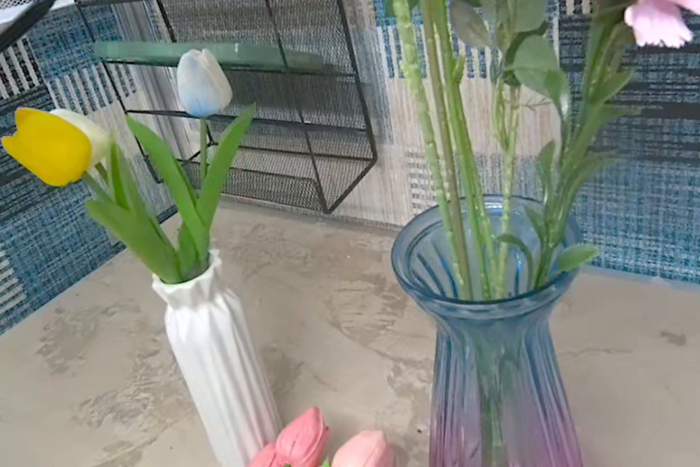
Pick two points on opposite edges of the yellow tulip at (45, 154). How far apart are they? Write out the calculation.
Physical size ~ 3.4 cm
Opposite edges: (35, 175), (63, 119)
Size in pixels = sqrt((63 - 35)**2 + (175 - 119)**2) = 63 px
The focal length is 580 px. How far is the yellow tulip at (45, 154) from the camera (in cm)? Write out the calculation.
Depth = focal length * physical size / size in pixels = 580 * 3.4 / 63 = 31.3 cm
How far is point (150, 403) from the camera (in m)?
0.587
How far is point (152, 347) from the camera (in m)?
0.664
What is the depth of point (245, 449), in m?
0.474
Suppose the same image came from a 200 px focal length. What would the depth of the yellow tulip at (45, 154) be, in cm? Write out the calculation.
Depth = focal length * physical size / size in pixels = 200 * 3.4 / 63 = 10.8 cm
